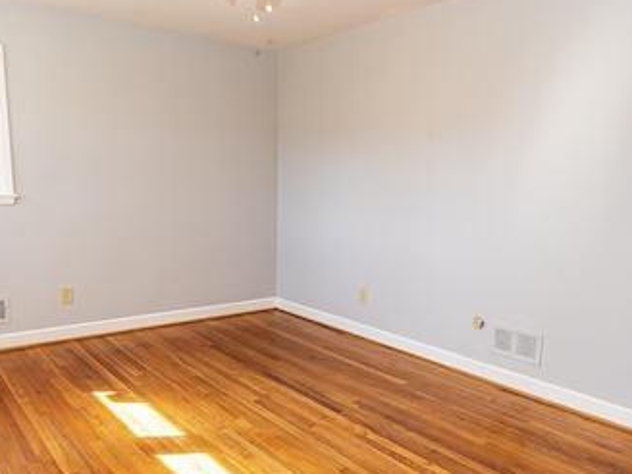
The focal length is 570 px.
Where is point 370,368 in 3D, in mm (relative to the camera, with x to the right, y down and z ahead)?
(380, 918, 3868)

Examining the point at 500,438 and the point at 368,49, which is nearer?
the point at 500,438

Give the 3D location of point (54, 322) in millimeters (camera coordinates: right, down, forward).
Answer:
(-1999, 667, 4333)

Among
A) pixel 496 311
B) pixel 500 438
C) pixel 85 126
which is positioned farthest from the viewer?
pixel 85 126

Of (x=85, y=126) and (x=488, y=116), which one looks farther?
(x=85, y=126)

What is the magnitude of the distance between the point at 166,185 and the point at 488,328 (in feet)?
9.26

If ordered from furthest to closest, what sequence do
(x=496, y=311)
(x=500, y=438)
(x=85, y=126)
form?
(x=85, y=126) → (x=496, y=311) → (x=500, y=438)

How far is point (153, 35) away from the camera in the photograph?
4620mm

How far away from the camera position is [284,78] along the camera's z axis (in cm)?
534

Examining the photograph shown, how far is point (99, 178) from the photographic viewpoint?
4.46m

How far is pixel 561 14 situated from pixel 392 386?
2.35 metres

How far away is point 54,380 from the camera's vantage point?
3.54 metres

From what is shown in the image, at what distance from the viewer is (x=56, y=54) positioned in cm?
420

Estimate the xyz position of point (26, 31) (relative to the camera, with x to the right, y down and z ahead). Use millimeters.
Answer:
(-2005, -1405, 4064)

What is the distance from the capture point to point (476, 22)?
3659mm

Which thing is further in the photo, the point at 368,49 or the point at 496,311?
the point at 368,49

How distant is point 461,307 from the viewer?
3.81 meters

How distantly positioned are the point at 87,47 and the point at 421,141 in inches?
100

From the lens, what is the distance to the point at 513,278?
11.5 feet

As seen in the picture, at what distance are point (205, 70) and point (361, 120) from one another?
143 cm

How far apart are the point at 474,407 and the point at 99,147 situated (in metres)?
3.30

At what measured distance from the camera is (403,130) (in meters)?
4.20

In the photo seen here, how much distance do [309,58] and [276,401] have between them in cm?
307
